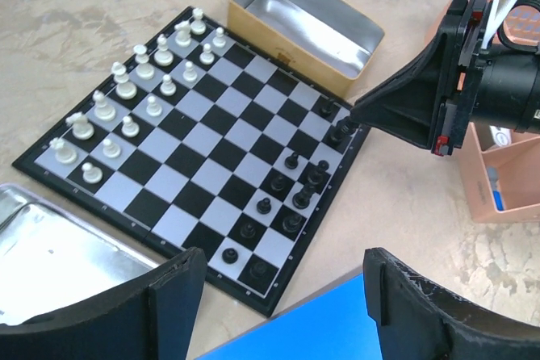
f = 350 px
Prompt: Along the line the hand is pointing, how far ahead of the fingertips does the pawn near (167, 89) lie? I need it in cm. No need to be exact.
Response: 27 cm along the approach axis.

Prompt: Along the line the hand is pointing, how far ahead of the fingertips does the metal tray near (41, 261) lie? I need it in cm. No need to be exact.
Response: 8 cm along the approach axis.

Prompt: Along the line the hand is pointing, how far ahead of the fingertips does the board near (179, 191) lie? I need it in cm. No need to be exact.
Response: 16 cm along the approach axis.

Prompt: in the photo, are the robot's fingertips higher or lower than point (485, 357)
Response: In the photo, the robot's fingertips appear higher than point (485, 357).

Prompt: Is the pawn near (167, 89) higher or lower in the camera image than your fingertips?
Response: The pawn near (167, 89) is higher in the camera image.

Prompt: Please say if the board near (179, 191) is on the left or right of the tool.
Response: The board near (179, 191)? left.

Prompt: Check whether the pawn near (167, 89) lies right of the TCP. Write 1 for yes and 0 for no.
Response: 0

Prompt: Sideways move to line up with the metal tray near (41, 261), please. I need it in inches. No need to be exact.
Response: That's 9 in left.

